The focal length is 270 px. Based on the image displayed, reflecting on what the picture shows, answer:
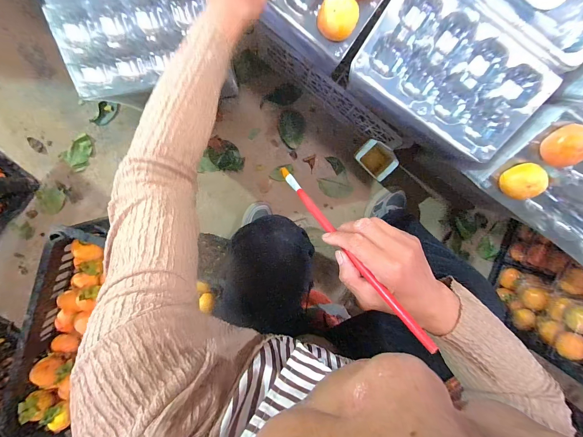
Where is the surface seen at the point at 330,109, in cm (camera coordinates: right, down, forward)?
(10.5, -29.7, 72.7)

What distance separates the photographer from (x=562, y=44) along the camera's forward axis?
36.5 centimetres

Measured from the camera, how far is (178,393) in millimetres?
178

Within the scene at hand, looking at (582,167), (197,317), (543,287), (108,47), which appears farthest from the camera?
(543,287)

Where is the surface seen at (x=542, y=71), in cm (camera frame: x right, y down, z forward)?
(34.8, -20.4, 37.2)

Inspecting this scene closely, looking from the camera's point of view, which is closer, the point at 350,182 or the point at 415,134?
the point at 415,134

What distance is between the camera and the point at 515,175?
39.0cm

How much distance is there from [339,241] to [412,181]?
2.092 ft

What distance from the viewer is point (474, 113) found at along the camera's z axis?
1.350ft

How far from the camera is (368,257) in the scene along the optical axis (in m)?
0.250

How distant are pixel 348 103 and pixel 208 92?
41.4cm

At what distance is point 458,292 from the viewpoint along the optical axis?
0.985 ft

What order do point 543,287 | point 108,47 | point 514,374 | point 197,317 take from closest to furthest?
point 197,317, point 514,374, point 108,47, point 543,287

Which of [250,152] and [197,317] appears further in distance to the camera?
[250,152]

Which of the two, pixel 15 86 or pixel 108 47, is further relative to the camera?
pixel 15 86

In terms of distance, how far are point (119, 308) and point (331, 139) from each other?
2.261 feet

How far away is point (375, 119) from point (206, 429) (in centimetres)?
63.4

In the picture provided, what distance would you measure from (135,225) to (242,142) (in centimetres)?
57.2

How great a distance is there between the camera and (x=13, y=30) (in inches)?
28.32

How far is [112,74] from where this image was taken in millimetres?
487

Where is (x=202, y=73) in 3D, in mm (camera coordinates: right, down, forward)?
(-102, -166, 306)

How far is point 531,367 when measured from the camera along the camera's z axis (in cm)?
30.4

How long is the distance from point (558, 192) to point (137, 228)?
58.1 centimetres
